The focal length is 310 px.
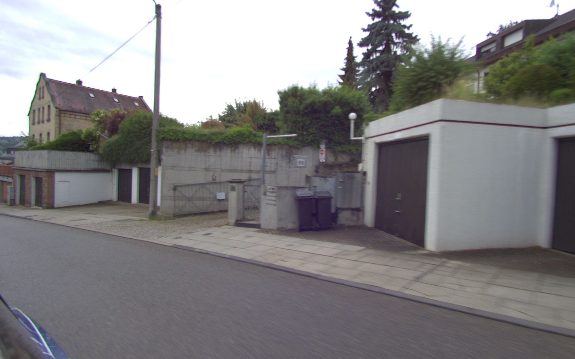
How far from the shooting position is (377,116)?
29.2 ft

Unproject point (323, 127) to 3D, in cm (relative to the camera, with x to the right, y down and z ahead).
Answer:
(149, -211, 1304)

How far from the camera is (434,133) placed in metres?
6.37

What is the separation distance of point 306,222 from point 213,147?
5907mm

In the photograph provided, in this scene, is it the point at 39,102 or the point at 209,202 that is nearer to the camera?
the point at 209,202

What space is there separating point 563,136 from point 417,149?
264cm

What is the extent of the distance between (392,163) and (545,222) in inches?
127

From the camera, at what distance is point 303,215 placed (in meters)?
8.25

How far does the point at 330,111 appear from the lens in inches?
505

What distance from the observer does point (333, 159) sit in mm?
13295

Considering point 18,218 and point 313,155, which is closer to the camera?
point 313,155

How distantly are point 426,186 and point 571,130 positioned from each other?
2678mm

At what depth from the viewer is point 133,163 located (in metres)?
21.4

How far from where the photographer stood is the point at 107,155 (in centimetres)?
2253

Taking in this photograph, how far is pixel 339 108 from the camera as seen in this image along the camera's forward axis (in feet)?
39.5

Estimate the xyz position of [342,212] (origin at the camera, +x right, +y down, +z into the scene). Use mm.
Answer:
(1536, 911, 8821)

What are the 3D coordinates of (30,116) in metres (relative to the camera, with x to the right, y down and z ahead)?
(-33.10, -7.93, 40.70)

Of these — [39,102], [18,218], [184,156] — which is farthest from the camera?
[39,102]

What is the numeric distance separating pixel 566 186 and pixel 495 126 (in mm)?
1762

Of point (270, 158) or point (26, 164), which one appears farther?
point (26, 164)

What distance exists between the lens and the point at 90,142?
2868 cm

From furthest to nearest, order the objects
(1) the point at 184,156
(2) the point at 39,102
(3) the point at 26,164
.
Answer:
(2) the point at 39,102
(3) the point at 26,164
(1) the point at 184,156

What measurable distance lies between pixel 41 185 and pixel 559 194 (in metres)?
27.3
